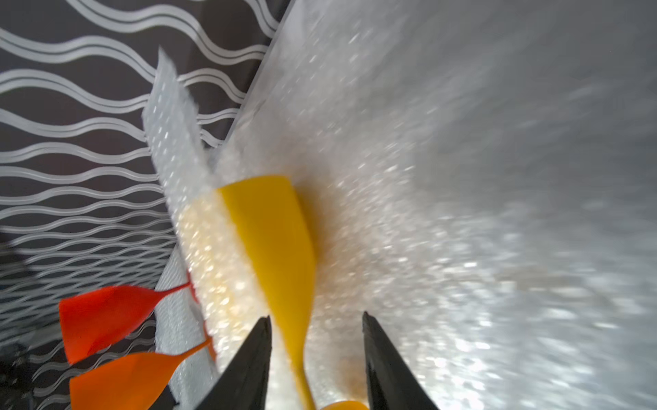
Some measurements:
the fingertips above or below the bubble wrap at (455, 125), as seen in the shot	below
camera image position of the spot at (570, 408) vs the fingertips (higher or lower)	lower
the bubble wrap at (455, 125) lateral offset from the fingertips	right: 2.4 in
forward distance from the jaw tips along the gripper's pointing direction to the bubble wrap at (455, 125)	2.0 in
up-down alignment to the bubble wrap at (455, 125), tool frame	up: 2.7 in
